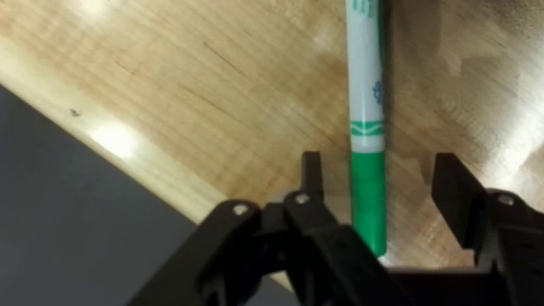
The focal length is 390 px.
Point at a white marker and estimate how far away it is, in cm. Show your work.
Position in the image: (365, 64)
Edge pixels: (348, 99), (385, 98)
Span in the image = √((385 - 348)² + (99 - 98)²) = 37 px
Physical span ≈ 1.5 cm
Distance = focal length × physical span / span in the image = 390 × 1.5 / 37 = 15.8 cm
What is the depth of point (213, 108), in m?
0.180
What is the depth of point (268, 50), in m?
0.175
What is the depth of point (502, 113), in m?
0.173
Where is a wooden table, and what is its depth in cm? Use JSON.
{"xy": [207, 64], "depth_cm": 17.7}
